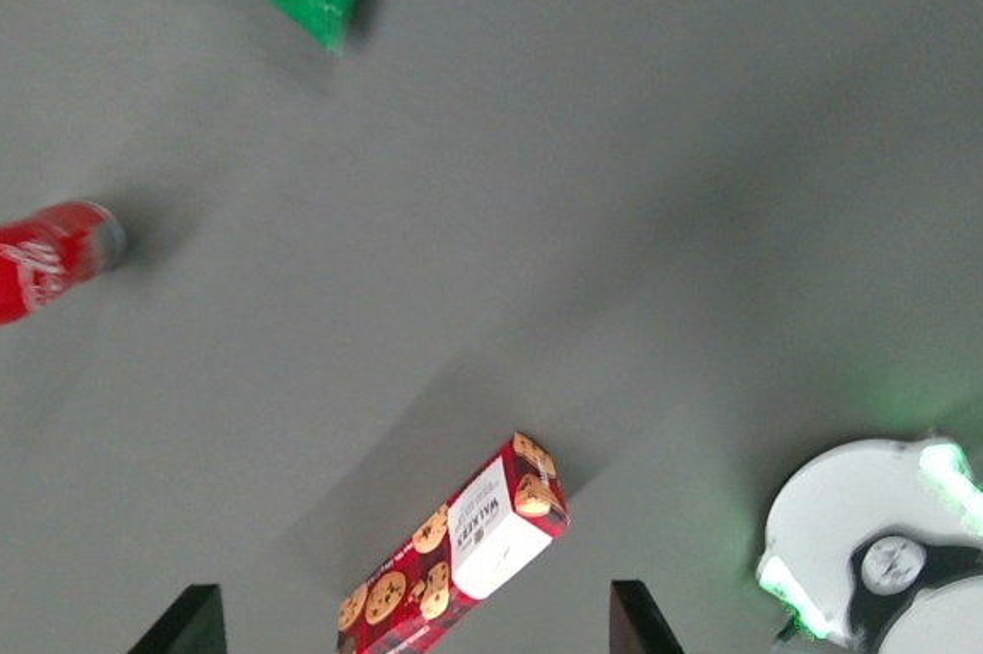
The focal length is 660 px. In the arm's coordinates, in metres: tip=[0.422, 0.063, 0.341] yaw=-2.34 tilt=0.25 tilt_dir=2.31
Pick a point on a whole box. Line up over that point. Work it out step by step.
Whole box: pixel (452, 571)
Where the gripper would land: (446, 250)
Gap right in the picture ≈ 0.002 m
Gap up in the picture ≈ -0.222 m
Picture right, in the arm's axes = (cos(yaw), sin(yaw)) = (cos(-2.34), sin(-2.34)) = (-0.696, -0.718)
Picture up, in the arm's axes = (-sin(yaw), cos(yaw)) = (0.718, -0.696)
Move = gap right * picture right + gap up * picture up = 0.002 * (-0.696, -0.718) + (-0.222) * (0.718, -0.696) = (-0.161, 0.153) m
New position = tip + move = (0.422, 0.063) + (-0.161, 0.153) = (0.261, 0.216) m
Length of the move = sqrt((-0.161)^2 + 0.153^2) = 0.222 m
Lined up already (within 0.02 m)? 0.222 >= 0.02, so no
